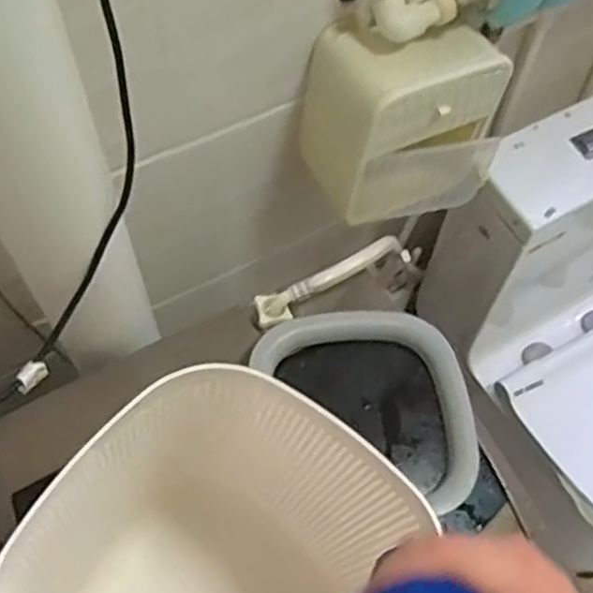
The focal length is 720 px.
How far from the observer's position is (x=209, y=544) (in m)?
0.634

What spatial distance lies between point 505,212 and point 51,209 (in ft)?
2.109

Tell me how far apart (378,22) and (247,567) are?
0.582m

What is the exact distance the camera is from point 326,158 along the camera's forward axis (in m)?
0.942

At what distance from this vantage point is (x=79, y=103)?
573mm

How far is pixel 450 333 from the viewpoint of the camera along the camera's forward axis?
1.403 meters

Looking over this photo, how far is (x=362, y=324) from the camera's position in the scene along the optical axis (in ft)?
2.521

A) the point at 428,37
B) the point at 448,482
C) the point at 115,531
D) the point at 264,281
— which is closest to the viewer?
the point at 115,531

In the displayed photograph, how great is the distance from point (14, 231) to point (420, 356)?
1.367 ft

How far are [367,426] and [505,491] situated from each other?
0.158 metres

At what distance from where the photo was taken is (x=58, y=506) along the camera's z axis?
59.5 cm

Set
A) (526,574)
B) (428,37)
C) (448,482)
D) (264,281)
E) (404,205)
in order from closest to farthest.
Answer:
(526,574) < (448,482) < (428,37) < (404,205) < (264,281)

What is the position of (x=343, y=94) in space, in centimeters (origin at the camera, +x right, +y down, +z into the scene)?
(5.6, -23.8, 87.2)

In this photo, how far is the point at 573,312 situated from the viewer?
1.401m

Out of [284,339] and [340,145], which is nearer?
[284,339]

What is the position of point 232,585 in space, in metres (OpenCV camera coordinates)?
(-0.057, 0.257, 0.628)

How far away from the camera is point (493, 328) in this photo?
1.275 metres

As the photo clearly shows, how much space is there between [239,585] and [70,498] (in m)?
0.166

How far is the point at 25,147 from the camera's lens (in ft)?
1.885

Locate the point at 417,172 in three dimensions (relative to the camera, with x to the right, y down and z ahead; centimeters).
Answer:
(15.0, -15.3, 90.8)

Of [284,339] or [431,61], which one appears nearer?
[284,339]

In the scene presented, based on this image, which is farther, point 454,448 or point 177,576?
point 454,448

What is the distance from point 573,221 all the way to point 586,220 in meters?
0.025
